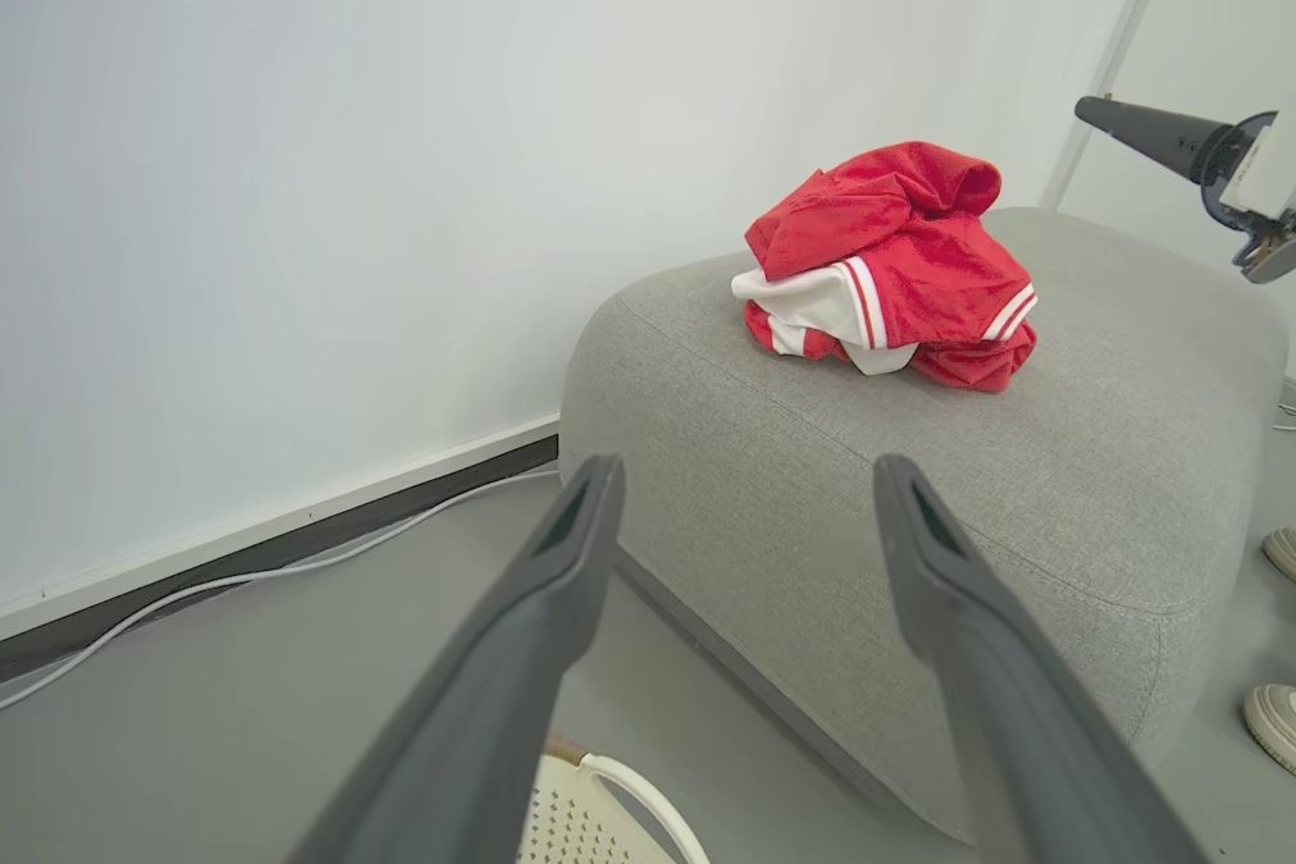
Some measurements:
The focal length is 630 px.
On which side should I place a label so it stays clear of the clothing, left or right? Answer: left
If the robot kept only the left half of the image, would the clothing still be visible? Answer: no
